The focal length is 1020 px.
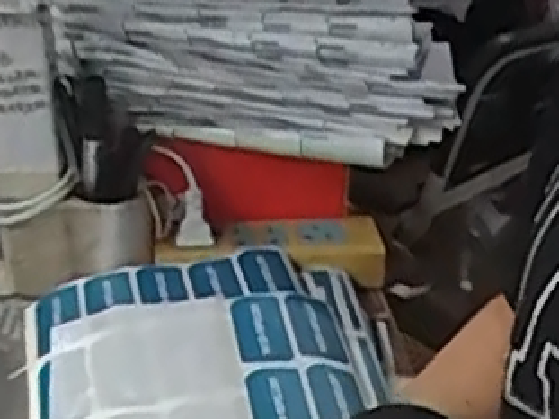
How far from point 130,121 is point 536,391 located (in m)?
0.47

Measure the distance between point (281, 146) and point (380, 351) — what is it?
146 mm

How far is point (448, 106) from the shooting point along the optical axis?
659 mm

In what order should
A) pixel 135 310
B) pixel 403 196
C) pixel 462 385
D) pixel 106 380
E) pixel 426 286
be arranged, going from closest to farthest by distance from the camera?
pixel 462 385, pixel 106 380, pixel 135 310, pixel 403 196, pixel 426 286

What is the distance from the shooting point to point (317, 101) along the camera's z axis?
25.52 inches

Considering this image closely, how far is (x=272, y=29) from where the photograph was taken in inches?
26.14

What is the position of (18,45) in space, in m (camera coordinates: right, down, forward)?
(-0.154, -0.096, 0.602)

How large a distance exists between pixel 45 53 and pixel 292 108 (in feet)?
0.51

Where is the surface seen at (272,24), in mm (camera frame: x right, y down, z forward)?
(-5, -121, 663)

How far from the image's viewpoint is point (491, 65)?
106.4 cm

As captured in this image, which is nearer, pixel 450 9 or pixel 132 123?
pixel 132 123

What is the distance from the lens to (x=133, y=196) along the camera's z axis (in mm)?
653

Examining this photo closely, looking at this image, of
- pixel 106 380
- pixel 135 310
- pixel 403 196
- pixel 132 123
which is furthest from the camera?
pixel 403 196

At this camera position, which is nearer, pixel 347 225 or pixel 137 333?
pixel 137 333

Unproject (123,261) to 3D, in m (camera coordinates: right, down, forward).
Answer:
(-0.101, 0.034, 0.655)

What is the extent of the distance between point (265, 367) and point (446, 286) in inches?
39.42

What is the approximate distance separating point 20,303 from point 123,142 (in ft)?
0.42

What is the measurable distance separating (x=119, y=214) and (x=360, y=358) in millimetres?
181

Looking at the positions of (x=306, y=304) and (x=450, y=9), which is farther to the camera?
(x=450, y=9)

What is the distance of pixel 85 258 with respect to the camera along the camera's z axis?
666mm

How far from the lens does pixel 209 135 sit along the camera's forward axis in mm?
671

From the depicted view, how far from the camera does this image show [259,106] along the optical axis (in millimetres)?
655

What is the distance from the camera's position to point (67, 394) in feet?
1.76
